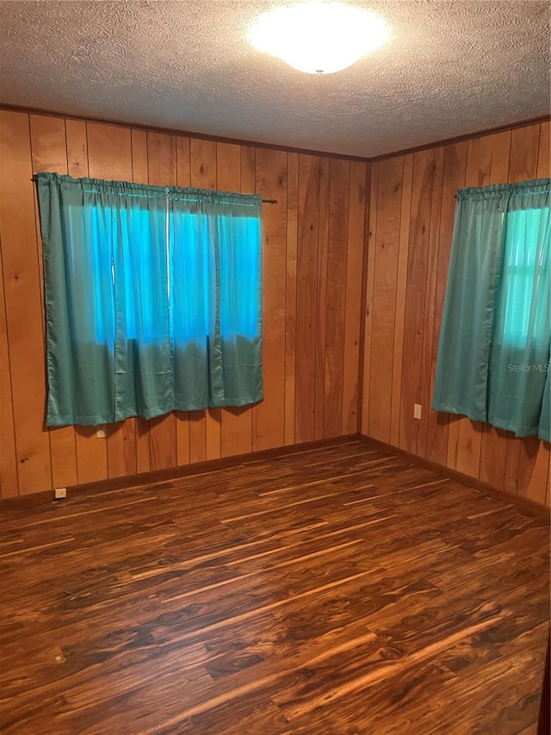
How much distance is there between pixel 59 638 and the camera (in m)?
2.28

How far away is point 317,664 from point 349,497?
5.38ft

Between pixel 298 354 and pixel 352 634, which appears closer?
pixel 352 634

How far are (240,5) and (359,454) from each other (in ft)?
11.2

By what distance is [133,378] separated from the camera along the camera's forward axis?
12.3ft

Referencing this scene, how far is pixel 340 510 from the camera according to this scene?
3.51 m

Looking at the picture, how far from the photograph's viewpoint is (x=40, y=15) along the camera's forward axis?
202cm

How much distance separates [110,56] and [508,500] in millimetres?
3412

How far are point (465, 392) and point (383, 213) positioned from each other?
163 cm

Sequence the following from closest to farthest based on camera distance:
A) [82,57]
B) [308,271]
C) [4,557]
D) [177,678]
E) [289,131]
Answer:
[177,678]
[82,57]
[4,557]
[289,131]
[308,271]

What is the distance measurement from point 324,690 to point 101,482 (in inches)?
89.0

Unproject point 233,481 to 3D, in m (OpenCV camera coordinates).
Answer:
(-0.30, 0.82, 3.99)

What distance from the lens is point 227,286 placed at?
396cm

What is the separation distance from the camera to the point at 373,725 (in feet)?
6.10

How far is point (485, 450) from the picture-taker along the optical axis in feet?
12.5

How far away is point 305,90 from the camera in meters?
2.81

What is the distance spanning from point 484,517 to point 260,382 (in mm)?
1840

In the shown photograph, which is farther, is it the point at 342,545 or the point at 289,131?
the point at 289,131

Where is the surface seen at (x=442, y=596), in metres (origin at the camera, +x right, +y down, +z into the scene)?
(0.78, 1.07, 2.59)

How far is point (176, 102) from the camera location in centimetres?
305

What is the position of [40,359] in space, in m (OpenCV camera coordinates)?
(-1.47, -0.05, 3.45)

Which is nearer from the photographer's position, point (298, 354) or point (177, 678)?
point (177, 678)

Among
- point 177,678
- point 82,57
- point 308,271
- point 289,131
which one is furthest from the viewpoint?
point 308,271
